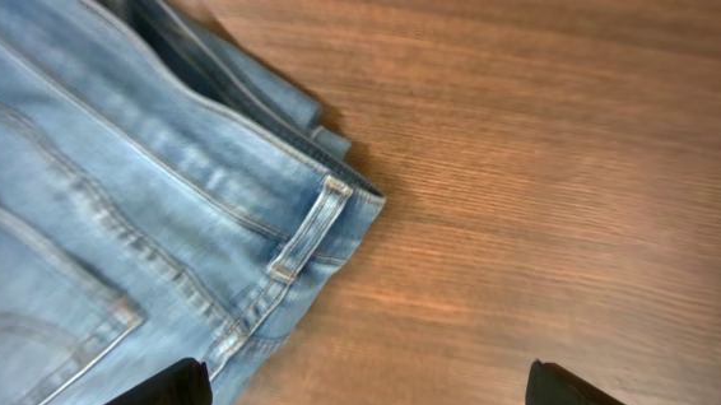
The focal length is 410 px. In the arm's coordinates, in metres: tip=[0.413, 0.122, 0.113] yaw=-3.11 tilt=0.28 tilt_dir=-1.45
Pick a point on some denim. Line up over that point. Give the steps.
Denim: at (115, 227)
Spot straight below the gripper: (375, 258)
Error right in the image: about -0.128 m
Error up in the image: about 0.018 m
Image right, in the arm's axes = (cos(yaw), sin(yaw)) = (cos(-3.11), sin(-3.11)) = (-1.000, -0.032)
Image up, in the arm's axes = (-sin(yaw), cos(yaw)) = (0.032, -1.000)
Move = error right * image right + error up * image up = -0.128 * (-1.000, -0.032) + 0.018 * (0.032, -1.000) = (0.129, -0.014) m
Goal = tip + move = (0.413, 0.122) + (0.129, -0.014) = (0.542, 0.108) m
Length of the move = sqrt(0.129^2 + (-0.014)^2) = 0.130 m
Lined up before moving (within 0.02 m)? 0.130 >= 0.02, so no
